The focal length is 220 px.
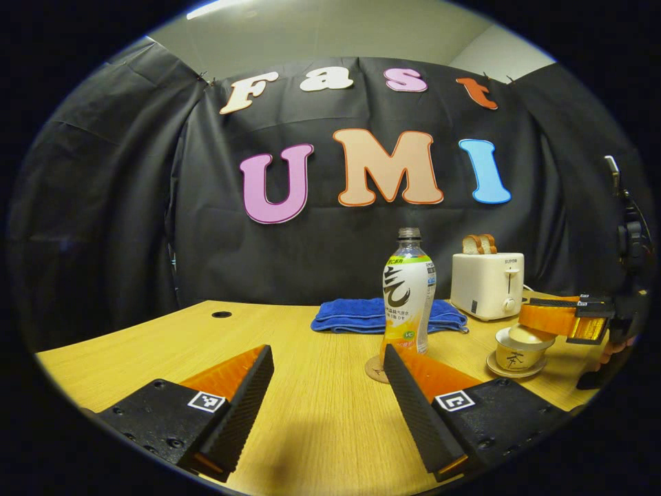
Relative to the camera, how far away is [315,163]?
2.372 ft

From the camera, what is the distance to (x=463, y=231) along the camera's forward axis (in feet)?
2.231

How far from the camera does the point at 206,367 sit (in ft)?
0.809

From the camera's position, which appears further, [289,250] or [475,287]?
[289,250]

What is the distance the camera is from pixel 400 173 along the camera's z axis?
686mm

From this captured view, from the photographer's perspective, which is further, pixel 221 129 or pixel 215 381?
pixel 221 129

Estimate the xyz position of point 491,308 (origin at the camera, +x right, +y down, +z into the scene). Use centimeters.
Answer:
(36.4, 15.4, 38.1)

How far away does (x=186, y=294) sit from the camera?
2.281ft

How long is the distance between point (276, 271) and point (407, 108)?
35.37 inches

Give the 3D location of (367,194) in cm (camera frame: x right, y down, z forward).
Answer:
(12.0, -19.9, 69.5)

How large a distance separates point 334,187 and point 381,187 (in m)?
0.159

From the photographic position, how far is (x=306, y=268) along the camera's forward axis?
0.744m

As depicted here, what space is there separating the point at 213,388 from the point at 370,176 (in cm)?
73.9

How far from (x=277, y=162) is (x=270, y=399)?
81.0 centimetres

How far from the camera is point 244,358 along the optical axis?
0.115m

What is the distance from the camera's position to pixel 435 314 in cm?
43.0

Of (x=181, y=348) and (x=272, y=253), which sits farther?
(x=272, y=253)
